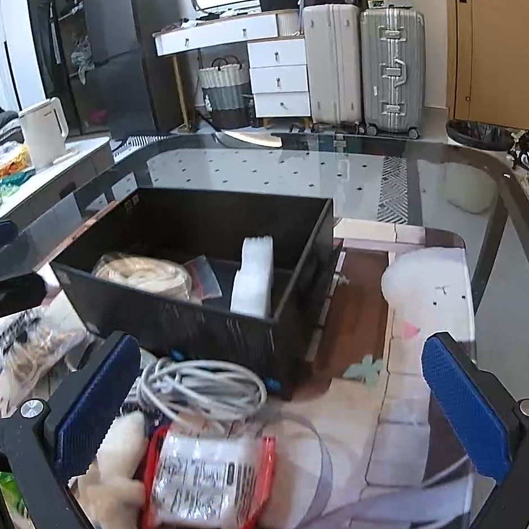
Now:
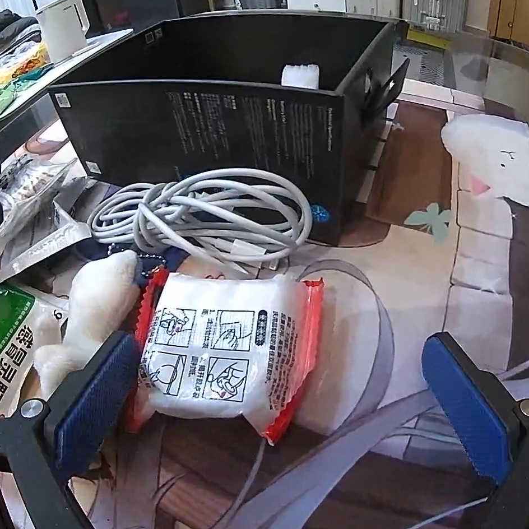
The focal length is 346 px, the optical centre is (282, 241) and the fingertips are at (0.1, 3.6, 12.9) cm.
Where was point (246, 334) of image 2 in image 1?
[220, 477]
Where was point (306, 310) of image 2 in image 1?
[264, 456]
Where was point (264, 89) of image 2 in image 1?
[222, 313]
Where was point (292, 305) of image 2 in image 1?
[252, 458]
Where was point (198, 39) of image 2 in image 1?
[170, 209]
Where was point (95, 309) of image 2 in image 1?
[119, 457]
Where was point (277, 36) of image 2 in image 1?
[237, 208]
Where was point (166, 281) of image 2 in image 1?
[165, 434]
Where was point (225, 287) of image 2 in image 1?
[206, 444]
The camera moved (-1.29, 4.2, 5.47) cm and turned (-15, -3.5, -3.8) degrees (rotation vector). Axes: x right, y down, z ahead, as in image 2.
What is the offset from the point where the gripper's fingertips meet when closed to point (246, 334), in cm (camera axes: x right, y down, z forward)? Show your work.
Same point in image 1: (220, 477)
Lens distortion: too large to triangulate
Estimated depth ≈ 10.5 cm
Right of the camera = (x - centre x) * depth / focal length = (246 - 282) * 10.5 / 346 = -1.1 cm
Down from the camera = (y - centre y) * depth / focal length = (334 - 241) * 10.5 / 346 = 2.8 cm
Offset = (right, down, depth) - fingertips = (-1.1, 2.8, 10.5) - (0.1, 3.6, 12.9) = (-1.2, -0.8, -2.4) cm
Between the fingers? maybe
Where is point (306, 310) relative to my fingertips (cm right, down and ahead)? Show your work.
Same point in image 1: (264, 456)
Lens distortion: too large to triangulate
Estimated depth ≈ 12.1 cm
Right of the camera = (x - centre x) * depth / focal length = (306 - 282) * 12.1 / 346 = 0.8 cm
Down from the camera = (y - centre y) * depth / focal length = (310 - 241) * 12.1 / 346 = 2.4 cm
Offset = (right, down, depth) - fingertips = (0.8, 2.4, 12.1) - (0.1, 3.6, 12.9) = (0.7, -1.2, -0.8) cm
Between the fingers? maybe
